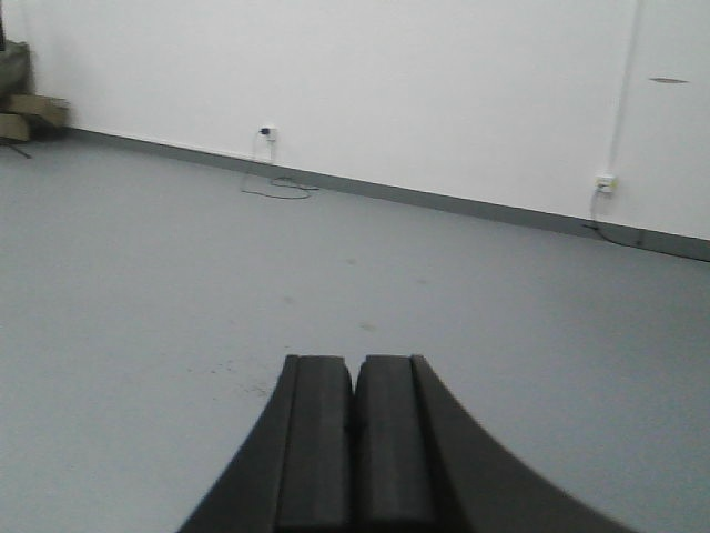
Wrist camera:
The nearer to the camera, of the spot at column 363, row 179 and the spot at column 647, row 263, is the spot at column 647, row 263.
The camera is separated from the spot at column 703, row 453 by 148 cm.
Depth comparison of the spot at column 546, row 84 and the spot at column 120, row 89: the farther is the spot at column 120, row 89.
